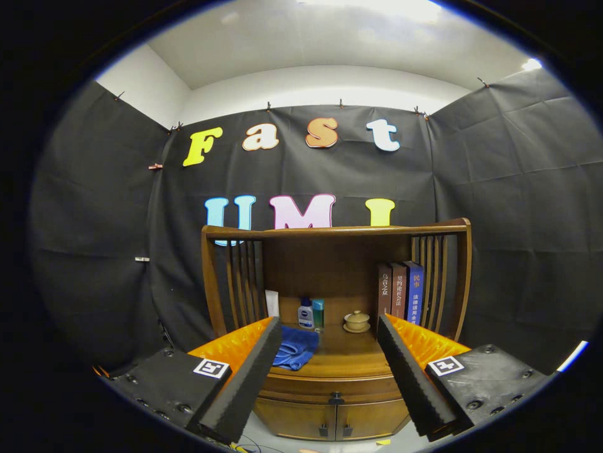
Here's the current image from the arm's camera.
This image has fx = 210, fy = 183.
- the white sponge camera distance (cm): not in this picture
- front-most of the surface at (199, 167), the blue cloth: blue cloth
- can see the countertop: yep
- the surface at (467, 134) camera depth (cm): 77.0
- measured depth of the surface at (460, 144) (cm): 82.8
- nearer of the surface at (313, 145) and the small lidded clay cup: small lidded clay cup
